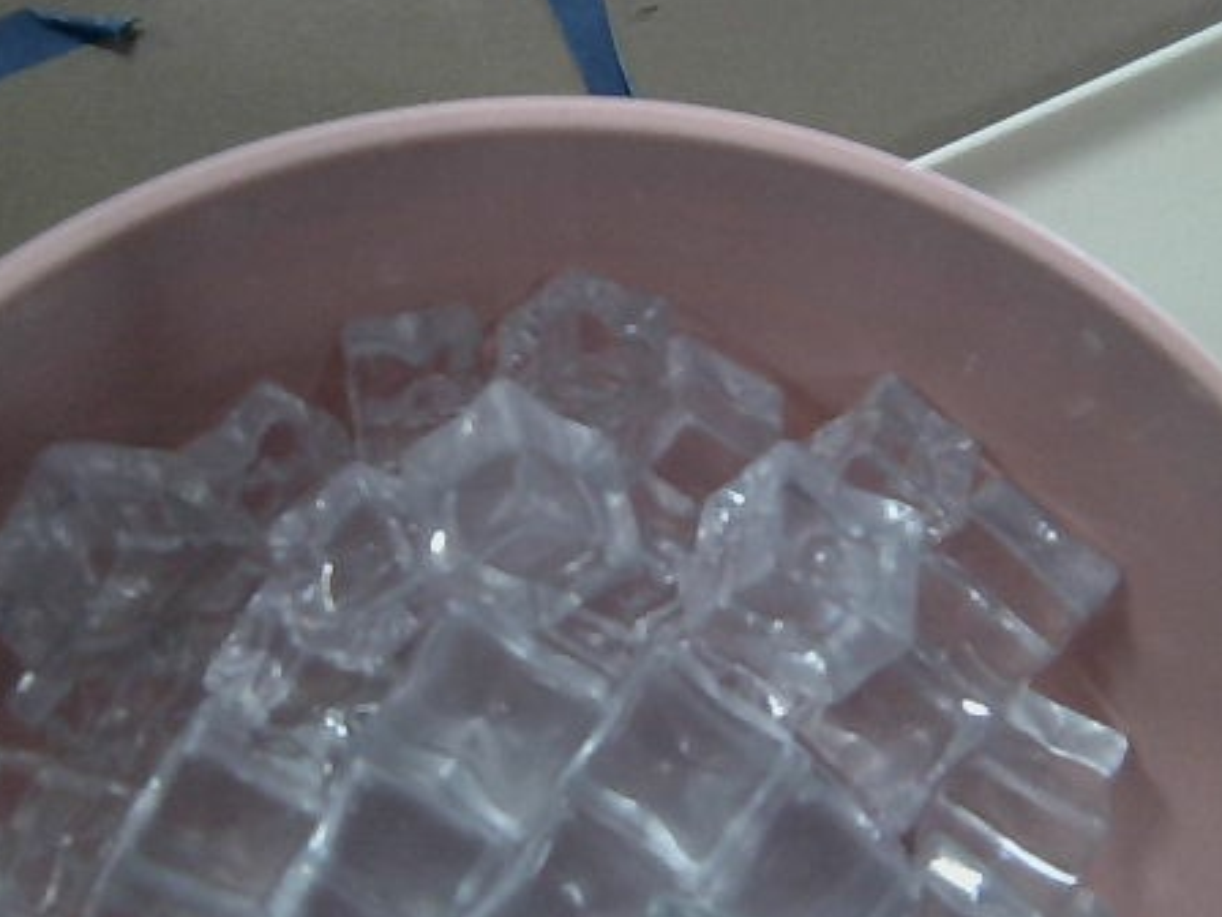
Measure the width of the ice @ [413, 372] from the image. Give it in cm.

Approx. 1.8 cm

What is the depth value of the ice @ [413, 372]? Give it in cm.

Approx. 17.1 cm

